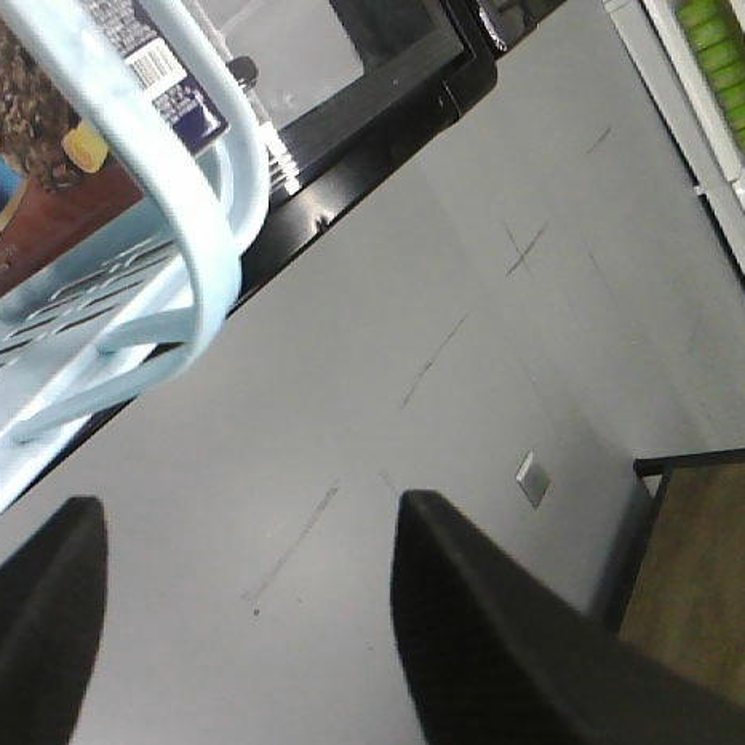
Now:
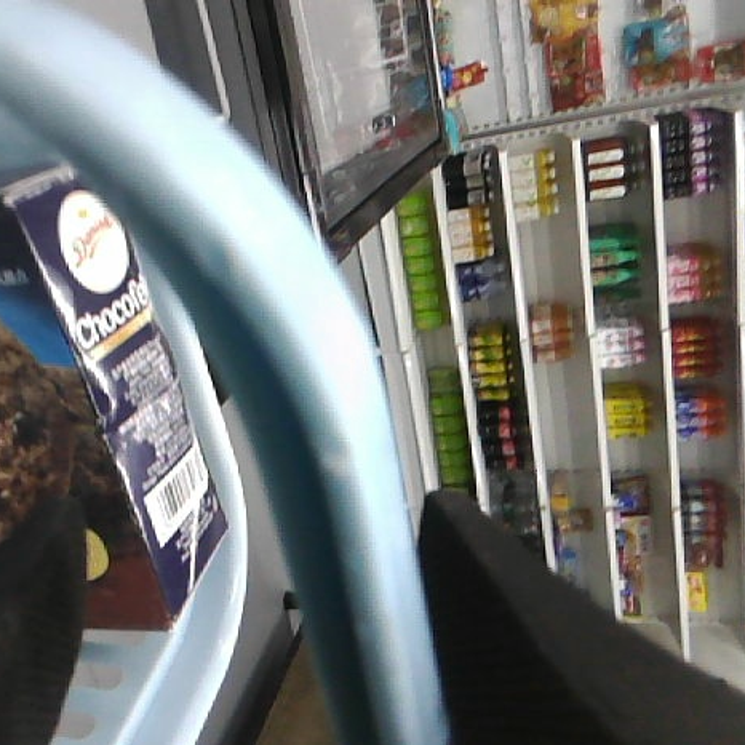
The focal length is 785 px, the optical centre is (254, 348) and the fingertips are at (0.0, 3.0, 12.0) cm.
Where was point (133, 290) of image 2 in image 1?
out of view
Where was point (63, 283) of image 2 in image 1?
out of view
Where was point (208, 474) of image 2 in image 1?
[182, 65]
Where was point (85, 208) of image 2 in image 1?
out of view
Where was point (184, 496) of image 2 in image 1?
[152, 78]
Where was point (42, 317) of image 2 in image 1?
out of view
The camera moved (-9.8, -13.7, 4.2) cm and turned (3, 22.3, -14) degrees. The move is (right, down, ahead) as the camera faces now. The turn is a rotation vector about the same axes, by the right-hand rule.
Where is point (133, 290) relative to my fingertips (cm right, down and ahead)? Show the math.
Match in image 1: out of view, so can't triangulate
Estimated depth: about 19.5 cm
Right of the camera = (x - centre x) * depth / focal length = (133 - 254) * 19.5 / 785 = -3.0 cm
Down from the camera = (y - centre y) * depth / focal length = (290 - 348) * 19.5 / 785 = -1.4 cm
Offset = (right, down, depth) - fingertips = (-3.0, -1.4, 19.5) - (0.0, 3.0, 12.0) = (-3.0, -4.4, 7.5) cm
Between the fingers? no
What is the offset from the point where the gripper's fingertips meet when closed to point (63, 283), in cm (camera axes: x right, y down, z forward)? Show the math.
Match in image 1: out of view, so can't triangulate
Estimated depth: about 17.4 cm
Right of the camera = (x - centre x) * depth / focal length = (63 - 254) * 17.4 / 785 = -4.2 cm
Down from the camera = (y - centre y) * depth / focal length = (283 - 348) * 17.4 / 785 = -1.4 cm
Offset = (right, down, depth) - fingertips = (-4.2, -1.4, 17.4) - (0.0, 3.0, 12.0) = (-4.2, -4.4, 5.4) cm
Between the fingers? no
